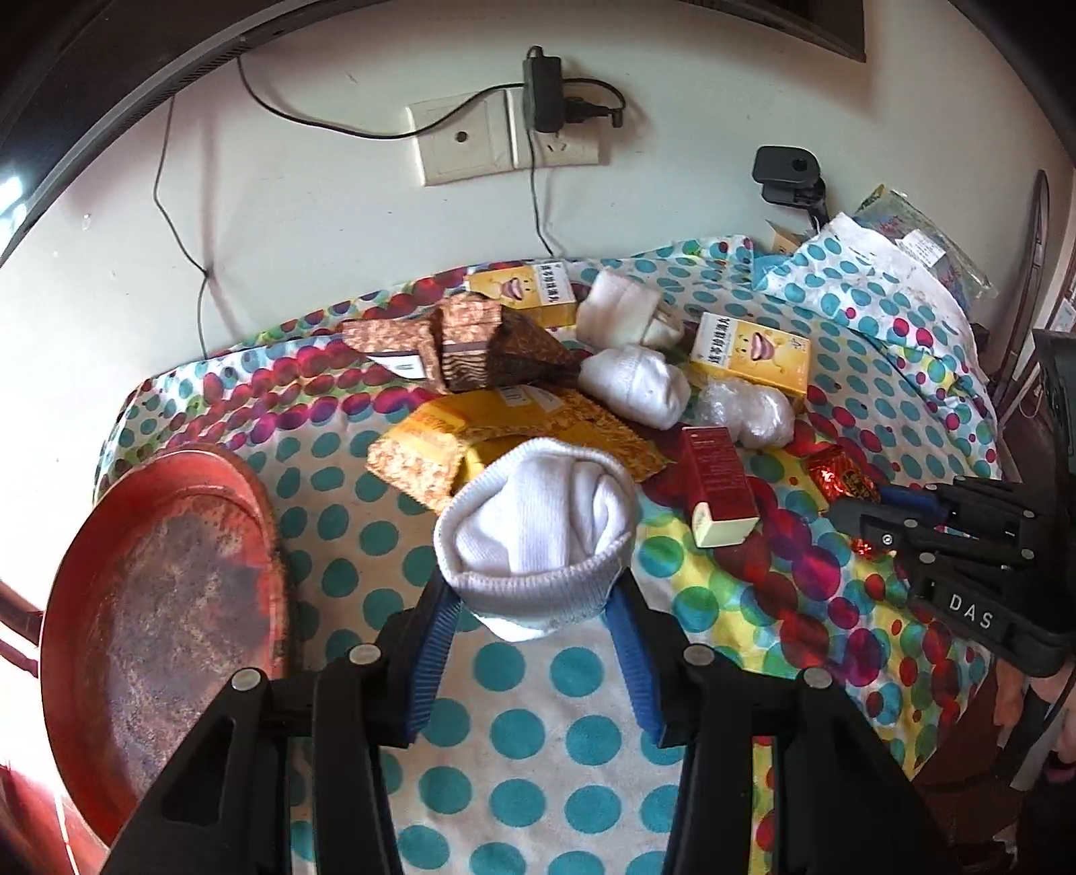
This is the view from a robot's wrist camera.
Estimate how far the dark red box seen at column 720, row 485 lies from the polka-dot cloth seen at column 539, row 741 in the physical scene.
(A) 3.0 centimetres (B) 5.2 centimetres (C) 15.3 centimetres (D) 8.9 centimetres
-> (C)
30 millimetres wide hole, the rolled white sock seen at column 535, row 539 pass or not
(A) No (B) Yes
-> (A)
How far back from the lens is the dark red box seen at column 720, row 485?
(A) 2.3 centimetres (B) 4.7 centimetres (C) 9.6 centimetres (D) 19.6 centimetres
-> (D)
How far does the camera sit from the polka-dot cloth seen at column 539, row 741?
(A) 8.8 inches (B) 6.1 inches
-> (B)
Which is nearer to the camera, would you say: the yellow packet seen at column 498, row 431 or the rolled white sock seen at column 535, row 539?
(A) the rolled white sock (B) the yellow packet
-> (A)
